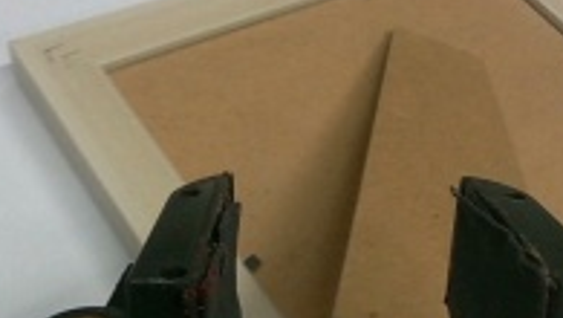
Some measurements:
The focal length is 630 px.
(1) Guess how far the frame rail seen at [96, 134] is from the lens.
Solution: ~207 mm
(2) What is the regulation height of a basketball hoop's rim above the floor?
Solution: The rim of a regulation basketball hoop is 10 feet, or about 3.05 metres, above the floor.
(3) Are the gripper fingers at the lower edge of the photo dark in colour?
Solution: Yes, the gripper fingers are dark in colour.
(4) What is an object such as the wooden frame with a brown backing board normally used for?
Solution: Displaying pictures or photographs
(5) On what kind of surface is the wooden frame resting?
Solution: The wooden frame is resting on a white surface.
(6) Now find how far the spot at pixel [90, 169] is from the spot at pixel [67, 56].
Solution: ~48 mm
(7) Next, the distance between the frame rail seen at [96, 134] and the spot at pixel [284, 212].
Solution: ~66 mm
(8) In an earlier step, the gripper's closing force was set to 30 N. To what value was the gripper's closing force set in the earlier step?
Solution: The gripper's closing force was set to 30 N.
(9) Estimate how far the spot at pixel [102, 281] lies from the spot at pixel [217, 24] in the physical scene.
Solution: ~110 mm
